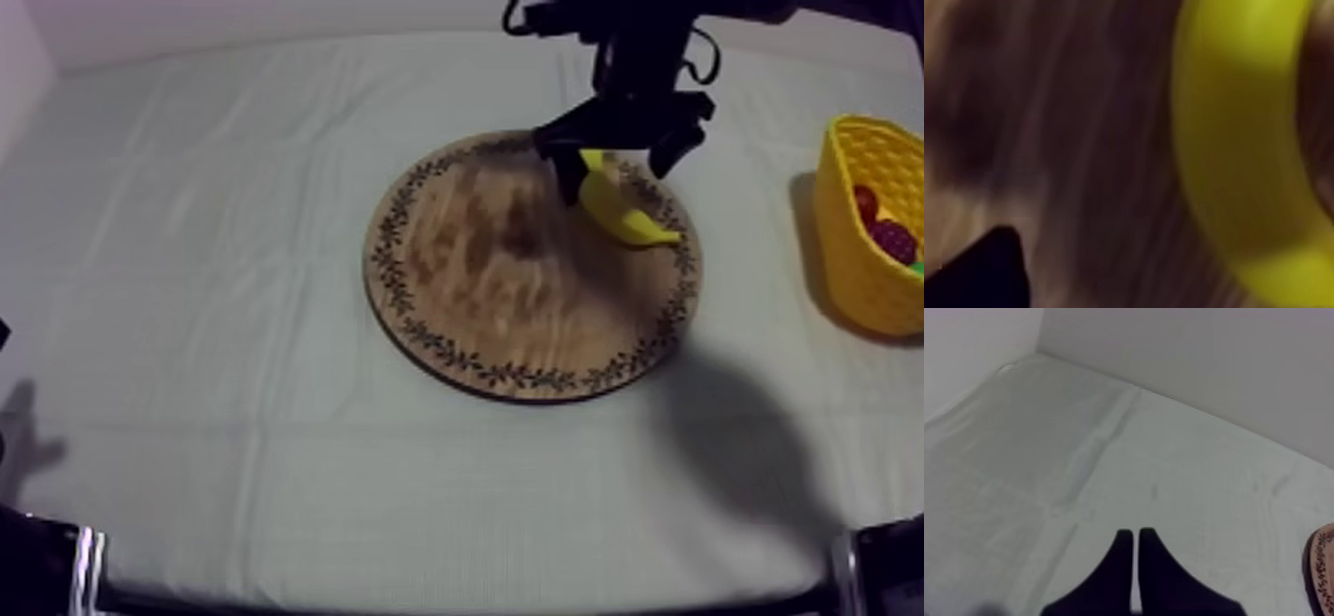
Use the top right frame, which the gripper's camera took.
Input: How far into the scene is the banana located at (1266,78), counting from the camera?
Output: 14.2 cm.
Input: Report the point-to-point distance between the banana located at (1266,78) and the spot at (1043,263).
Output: 10.3 cm.
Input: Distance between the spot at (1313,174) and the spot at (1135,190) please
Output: 5.4 cm.
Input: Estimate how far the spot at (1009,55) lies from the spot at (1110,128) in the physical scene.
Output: 3.7 cm.
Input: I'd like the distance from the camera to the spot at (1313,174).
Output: 17.8 cm.
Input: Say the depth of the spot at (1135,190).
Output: 19.2 cm.
